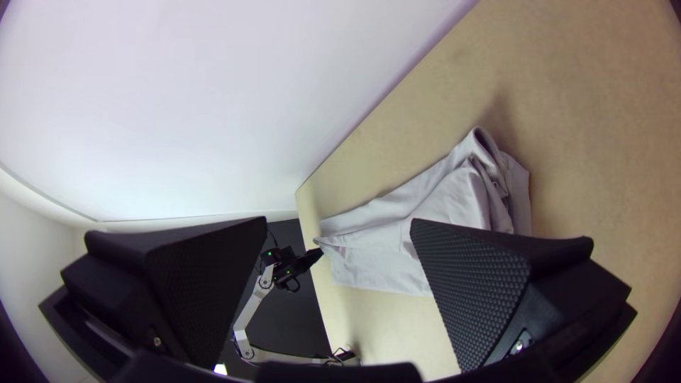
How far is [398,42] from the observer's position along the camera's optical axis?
0.337m

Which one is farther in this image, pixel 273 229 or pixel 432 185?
pixel 273 229

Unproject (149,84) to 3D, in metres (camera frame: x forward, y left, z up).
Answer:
(0.276, 0.291, 0.118)

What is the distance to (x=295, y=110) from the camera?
46.4 centimetres

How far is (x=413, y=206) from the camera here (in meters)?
0.383

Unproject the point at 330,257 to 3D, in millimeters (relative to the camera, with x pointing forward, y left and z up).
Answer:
(724, 28, -301)

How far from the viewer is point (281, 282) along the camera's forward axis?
0.710 m

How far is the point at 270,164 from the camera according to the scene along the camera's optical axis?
2.305ft

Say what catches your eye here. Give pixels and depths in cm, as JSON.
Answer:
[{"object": "t-shirt", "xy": [383, 248], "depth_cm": 46.7}]

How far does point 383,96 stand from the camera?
0.479 m

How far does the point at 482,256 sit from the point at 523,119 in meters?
0.237

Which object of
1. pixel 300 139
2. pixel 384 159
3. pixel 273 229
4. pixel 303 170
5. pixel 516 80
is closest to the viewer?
pixel 516 80

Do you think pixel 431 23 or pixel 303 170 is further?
pixel 303 170

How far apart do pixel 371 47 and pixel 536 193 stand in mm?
302

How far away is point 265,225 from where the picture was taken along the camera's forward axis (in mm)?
106

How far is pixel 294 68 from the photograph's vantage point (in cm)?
35.1

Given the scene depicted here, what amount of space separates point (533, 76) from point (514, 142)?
8.0 centimetres

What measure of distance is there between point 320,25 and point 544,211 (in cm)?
35.2
